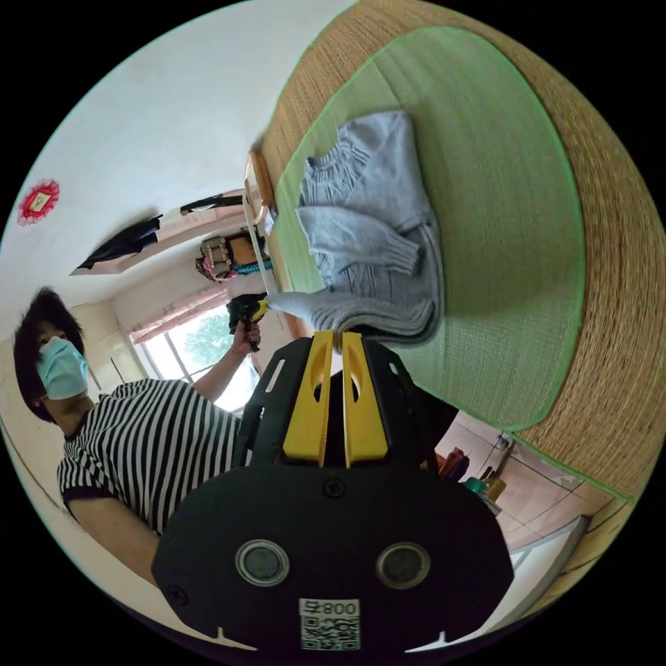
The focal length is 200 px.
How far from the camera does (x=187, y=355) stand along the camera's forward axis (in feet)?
9.182

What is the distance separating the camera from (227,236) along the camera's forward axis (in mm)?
1975

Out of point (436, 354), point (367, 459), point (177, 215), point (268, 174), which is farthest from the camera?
point (177, 215)

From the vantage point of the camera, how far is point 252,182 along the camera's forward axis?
0.721 metres

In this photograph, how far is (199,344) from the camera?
112.59 inches

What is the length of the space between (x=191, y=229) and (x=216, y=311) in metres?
1.616

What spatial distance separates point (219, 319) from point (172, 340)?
91.5 cm

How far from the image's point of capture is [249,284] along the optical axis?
2.751 m

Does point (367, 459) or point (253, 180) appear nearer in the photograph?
point (367, 459)

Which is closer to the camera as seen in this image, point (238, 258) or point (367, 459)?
point (367, 459)

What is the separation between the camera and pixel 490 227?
156 millimetres

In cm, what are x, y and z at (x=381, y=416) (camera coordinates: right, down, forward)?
(1.9, 3.0, 7.2)

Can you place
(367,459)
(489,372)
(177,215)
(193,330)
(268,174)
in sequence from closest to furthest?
(367,459)
(489,372)
(268,174)
(177,215)
(193,330)

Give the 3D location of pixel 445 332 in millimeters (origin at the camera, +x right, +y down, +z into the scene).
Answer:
(170, -11, 273)

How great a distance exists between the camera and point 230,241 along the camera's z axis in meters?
1.981

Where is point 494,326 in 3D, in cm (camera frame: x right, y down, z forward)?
(20.4, -1.7, 19.8)

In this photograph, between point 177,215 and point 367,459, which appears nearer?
point 367,459

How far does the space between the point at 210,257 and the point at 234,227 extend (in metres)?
0.423

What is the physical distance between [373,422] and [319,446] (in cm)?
2.2

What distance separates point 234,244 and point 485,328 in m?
2.561

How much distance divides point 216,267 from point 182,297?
1032mm

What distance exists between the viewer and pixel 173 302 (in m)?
2.269

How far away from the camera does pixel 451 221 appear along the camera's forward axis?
19.5cm
